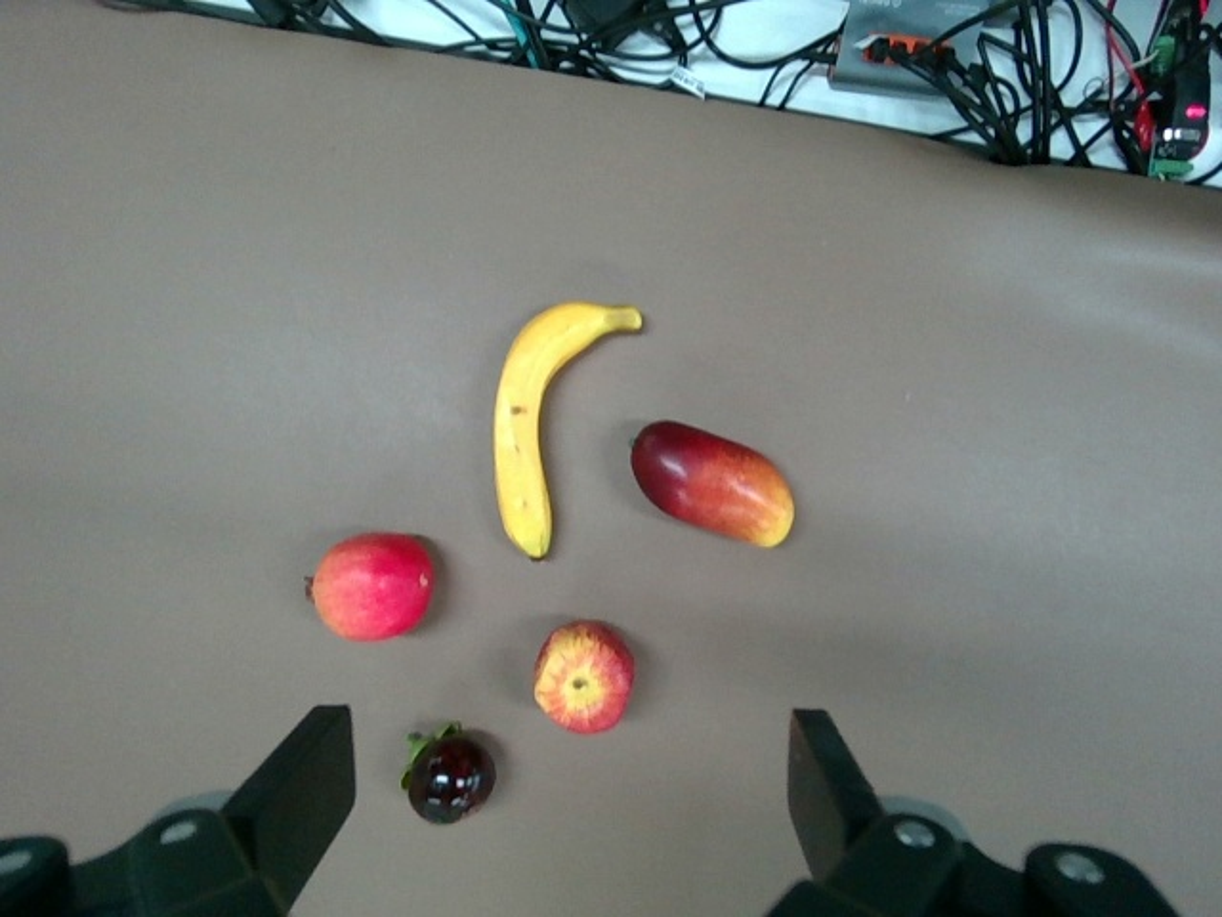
Measured from the camera, the banana located at (562, 329) is 21 inches away.
Measured from the camera, the apple located at (583, 667) is 19 inches away.
